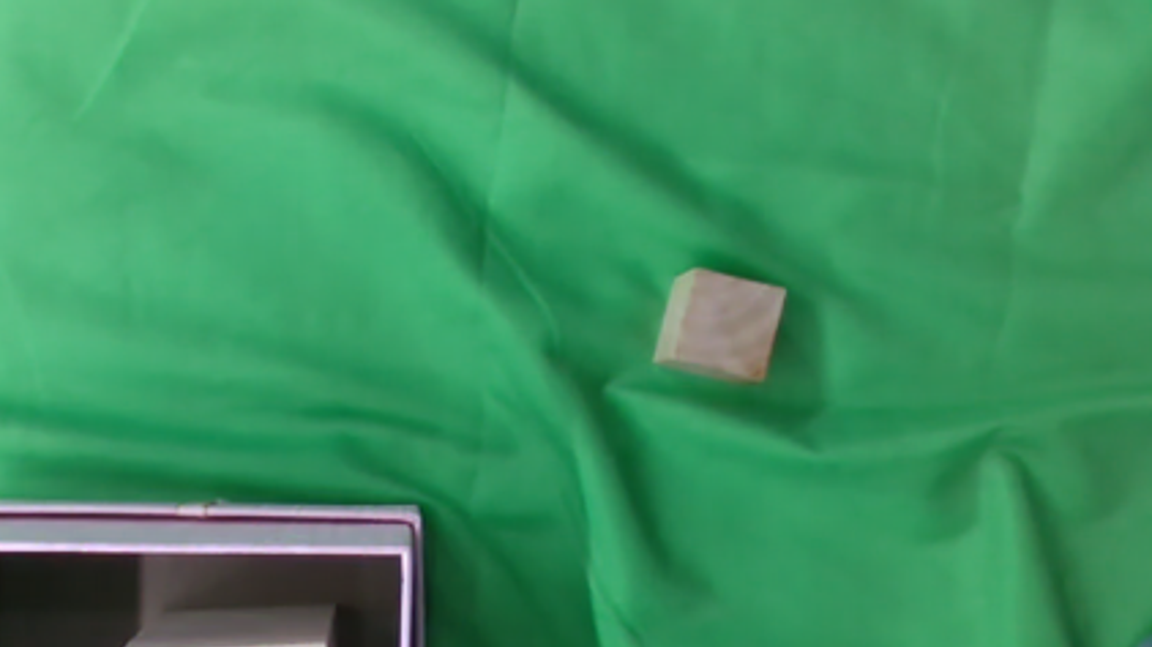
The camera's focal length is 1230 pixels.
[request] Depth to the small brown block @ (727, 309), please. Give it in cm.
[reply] 40 centimetres
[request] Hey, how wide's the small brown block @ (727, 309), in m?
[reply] 0.04 metres
